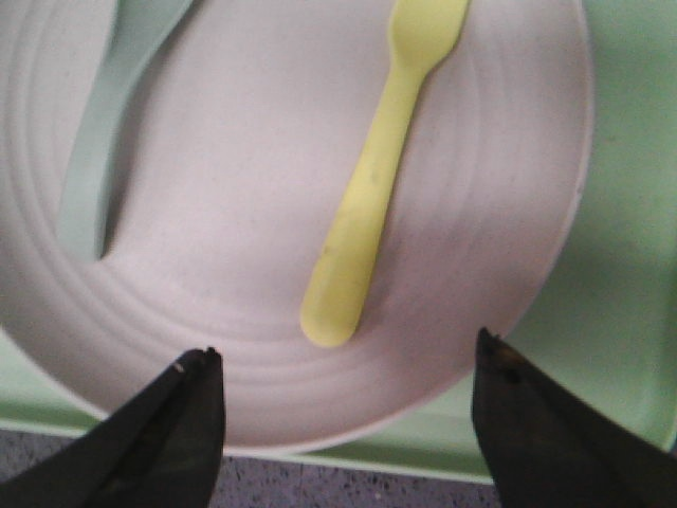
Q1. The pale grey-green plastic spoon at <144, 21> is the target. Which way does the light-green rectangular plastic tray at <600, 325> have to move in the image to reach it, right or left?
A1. Left

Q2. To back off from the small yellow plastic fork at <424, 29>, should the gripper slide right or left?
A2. Left

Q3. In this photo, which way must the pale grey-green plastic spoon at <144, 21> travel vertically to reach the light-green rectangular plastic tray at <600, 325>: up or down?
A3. Down

